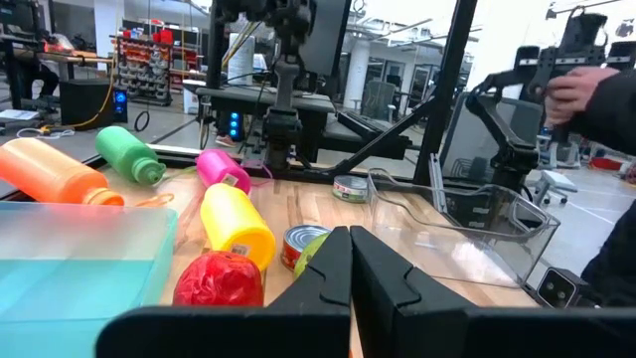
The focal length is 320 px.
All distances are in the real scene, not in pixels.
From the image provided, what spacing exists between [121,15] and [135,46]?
18.28 inches

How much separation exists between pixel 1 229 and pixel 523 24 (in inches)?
205.71

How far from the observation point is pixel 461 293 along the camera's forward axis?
426 millimetres

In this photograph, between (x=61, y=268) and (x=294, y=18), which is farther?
(x=294, y=18)

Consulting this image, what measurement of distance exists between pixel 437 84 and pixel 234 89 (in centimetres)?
71.0

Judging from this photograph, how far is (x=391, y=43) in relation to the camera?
4.45 metres

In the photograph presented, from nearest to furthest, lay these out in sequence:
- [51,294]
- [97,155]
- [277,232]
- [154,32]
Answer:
[51,294] < [277,232] < [97,155] < [154,32]

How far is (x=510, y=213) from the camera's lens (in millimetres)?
545

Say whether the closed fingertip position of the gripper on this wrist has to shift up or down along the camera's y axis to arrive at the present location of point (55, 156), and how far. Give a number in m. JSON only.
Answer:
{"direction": "up", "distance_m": 0.057}

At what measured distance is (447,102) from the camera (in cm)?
74.5

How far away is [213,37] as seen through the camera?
1.04 meters

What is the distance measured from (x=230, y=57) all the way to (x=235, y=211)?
87.8 cm

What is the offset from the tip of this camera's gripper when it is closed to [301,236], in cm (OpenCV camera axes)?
(-3.6, 5.4, 33.2)

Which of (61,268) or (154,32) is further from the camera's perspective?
(154,32)

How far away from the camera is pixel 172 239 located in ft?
1.18

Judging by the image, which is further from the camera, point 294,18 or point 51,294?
point 294,18

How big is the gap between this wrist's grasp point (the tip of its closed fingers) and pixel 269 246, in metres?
0.28

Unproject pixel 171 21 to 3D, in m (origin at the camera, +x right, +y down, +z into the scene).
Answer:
(-1.949, -2.102, 4.159)

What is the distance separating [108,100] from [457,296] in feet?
14.78

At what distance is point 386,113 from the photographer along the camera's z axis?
4299 millimetres

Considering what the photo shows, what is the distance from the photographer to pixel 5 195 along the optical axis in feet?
1.50

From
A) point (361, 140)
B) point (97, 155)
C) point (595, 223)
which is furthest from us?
point (595, 223)

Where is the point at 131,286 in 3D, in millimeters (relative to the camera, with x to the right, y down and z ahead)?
(-204, 113, 345)

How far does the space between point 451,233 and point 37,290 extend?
0.47 meters

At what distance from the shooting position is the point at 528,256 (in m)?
0.44

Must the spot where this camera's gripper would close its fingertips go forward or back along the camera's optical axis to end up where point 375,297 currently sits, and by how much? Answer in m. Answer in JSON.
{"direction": "back", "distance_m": 0.036}

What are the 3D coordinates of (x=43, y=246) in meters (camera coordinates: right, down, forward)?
(-0.315, 0.072, 0.361)
